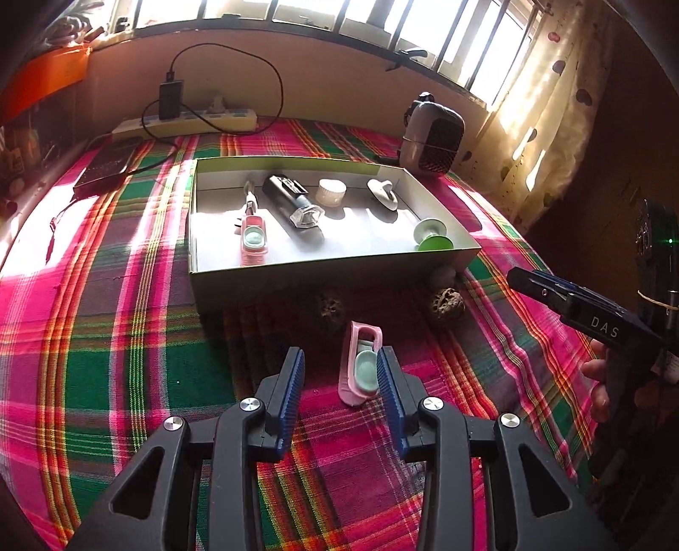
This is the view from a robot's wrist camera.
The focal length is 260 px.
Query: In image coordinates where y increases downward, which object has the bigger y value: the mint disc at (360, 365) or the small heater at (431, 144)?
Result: the mint disc
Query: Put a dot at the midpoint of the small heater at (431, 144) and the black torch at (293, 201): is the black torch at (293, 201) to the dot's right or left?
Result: left
